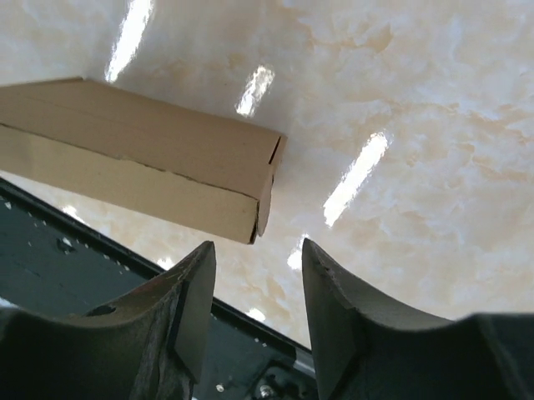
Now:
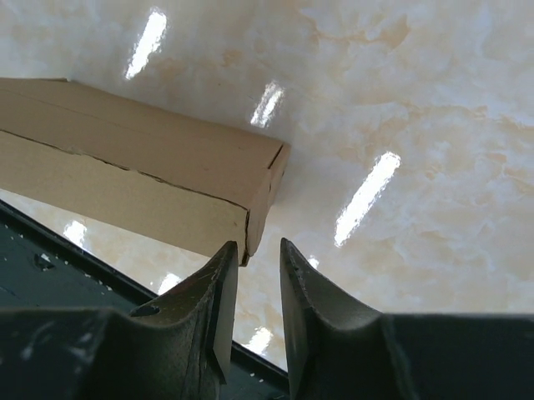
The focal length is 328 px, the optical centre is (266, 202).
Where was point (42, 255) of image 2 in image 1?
[64, 239]
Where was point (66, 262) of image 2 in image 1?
[86, 246]
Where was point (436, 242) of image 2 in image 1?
[415, 220]
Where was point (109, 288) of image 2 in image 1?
[127, 268]
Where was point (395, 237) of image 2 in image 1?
[380, 216]
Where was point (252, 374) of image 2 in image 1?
[256, 340]
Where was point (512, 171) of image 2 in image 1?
[479, 159]
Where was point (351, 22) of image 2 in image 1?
[342, 30]
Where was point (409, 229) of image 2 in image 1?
[392, 210]
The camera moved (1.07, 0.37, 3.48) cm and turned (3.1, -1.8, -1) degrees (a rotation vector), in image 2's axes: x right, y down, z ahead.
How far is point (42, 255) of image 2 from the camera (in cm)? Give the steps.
In image 1: (64, 239)
Lens distortion: small
Corrected for the turn = (64, 239) rotated by (-3.1, 1.8, 1) degrees = (76, 253)
Disparity in x = 76 - 42 = 34 px
Pixels from centre = 76 - 266 = -190 px
Depth = (focal length · move right - pixels from centre · move ahead) / disparity = (328 · 1.07 - (-190) · 3.48) / 34 = (350.96 - (-661.2)) / 34 = 1012.16 / 34 = 29.8 cm
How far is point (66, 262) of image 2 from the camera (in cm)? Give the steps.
In image 1: (86, 246)
Lens distortion: small
Corrected for the turn = (86, 246) rotated by (-3.1, 1.8, 1) degrees = (97, 260)
Disparity in x = 97 - 66 = 31 px
Pixels from centre = 97 - 266 = -169 px
Depth = (focal length · move right - pixels from centre · move ahead) / disparity = (328 · 1.07 - (-169) · 3.48) / 31 = (350.96 - (-588.12)) / 31 = 939.08 / 31 = 30.3 cm
